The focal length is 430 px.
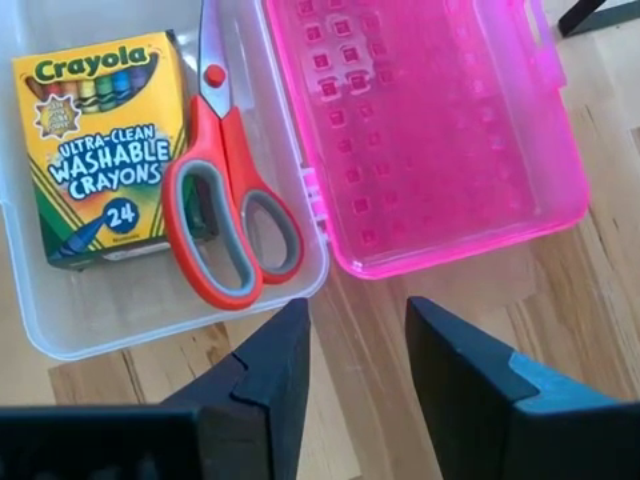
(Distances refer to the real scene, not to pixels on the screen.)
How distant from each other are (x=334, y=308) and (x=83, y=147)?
5.69 inches

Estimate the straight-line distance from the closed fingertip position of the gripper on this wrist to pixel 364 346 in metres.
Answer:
0.130

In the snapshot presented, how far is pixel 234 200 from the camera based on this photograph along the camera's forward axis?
20.3 cm

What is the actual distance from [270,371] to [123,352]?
18.1 centimetres

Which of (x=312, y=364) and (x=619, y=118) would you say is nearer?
(x=312, y=364)

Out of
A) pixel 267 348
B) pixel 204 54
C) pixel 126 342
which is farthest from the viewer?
pixel 204 54

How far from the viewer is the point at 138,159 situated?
0.197 metres

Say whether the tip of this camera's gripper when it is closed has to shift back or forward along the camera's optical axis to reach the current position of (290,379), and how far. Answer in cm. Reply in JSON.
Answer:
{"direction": "back", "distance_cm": 3.8}

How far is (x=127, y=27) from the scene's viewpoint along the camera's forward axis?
0.238m

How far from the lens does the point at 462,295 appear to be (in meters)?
0.242

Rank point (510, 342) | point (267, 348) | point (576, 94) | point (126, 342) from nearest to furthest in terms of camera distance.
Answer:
point (267, 348) → point (126, 342) → point (510, 342) → point (576, 94)

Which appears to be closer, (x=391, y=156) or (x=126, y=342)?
(x=126, y=342)

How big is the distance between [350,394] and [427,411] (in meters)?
0.146

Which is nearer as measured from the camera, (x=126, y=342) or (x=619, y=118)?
(x=126, y=342)

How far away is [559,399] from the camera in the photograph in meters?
0.059

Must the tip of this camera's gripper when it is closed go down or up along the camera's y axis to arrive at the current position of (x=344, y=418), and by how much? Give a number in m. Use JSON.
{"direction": "down", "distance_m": 0.075}

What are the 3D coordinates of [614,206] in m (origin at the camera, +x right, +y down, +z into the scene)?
(0.178, -0.021, 0.259)

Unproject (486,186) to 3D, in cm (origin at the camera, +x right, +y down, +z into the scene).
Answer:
(9.4, -3.1, 24.4)

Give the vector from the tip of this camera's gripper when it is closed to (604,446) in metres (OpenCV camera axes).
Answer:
(0.017, 0.002, -0.067)

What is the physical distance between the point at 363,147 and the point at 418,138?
32 millimetres

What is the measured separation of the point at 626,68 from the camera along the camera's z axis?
0.891 feet

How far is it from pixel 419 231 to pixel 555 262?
8.5cm

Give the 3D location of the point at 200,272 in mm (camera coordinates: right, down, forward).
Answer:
(-48, 13, 176)

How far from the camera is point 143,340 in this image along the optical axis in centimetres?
18.8

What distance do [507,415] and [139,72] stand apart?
20.8cm

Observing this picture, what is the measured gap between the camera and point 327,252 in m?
0.196

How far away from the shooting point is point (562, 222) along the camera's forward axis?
8.39 inches
